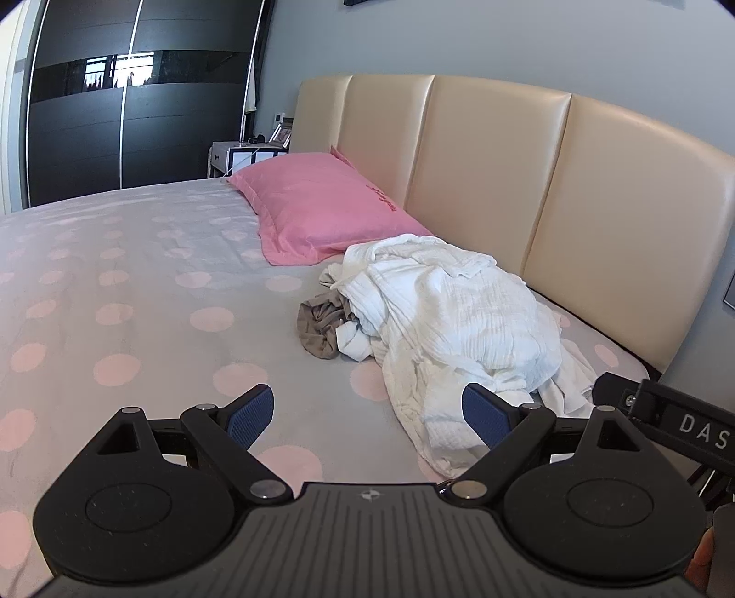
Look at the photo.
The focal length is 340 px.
### Is the spot at pixel x=137, y=343 less than 20 centimetres away from where the picture was taken? (Y/N)
N

### Locate a beige padded headboard with one point.
x=506, y=175

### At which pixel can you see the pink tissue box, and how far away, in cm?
I can't see the pink tissue box here.

### So how far away from us is the pink pillow in this picture?
Somewhere near 77.0 centimetres.

### Point to a nightstand, then give the depth in cm.
x=239, y=157, 138.6 centimetres

### Where in the image do you see a small brown-grey garment, and how far from the camera (in cm)?
x=322, y=329, 47.4 centimetres

